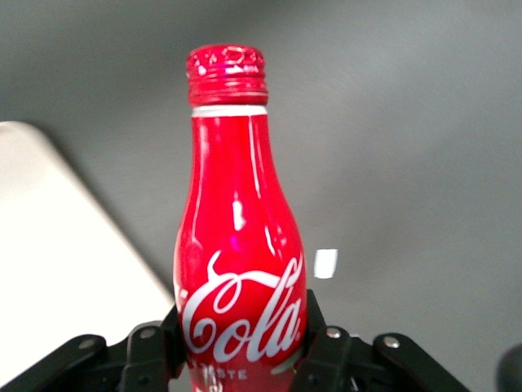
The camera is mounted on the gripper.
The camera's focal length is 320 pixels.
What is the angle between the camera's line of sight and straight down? ~5 degrees
